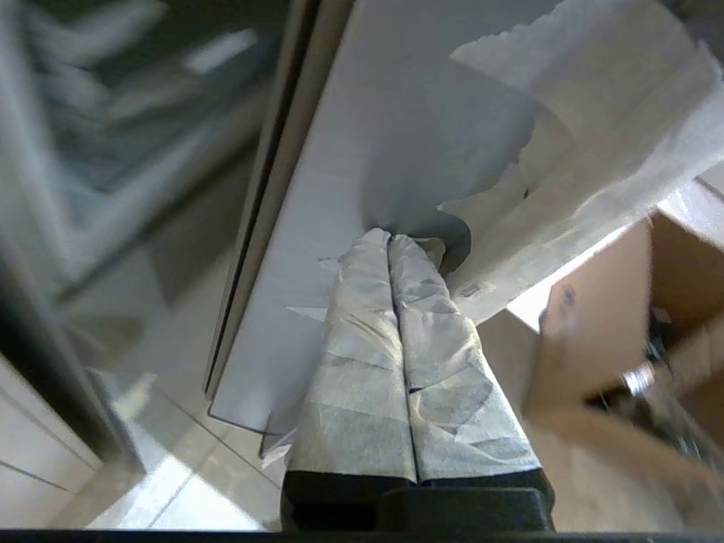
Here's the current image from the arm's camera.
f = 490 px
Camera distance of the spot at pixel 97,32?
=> 220 mm
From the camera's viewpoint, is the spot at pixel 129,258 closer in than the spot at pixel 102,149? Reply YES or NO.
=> NO
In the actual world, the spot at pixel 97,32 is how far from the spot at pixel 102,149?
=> 77 mm
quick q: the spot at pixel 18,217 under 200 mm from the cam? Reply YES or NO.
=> NO
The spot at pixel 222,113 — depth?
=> 306 mm
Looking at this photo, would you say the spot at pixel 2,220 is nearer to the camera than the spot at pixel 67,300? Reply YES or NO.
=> YES
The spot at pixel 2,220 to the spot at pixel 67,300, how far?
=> 119 mm
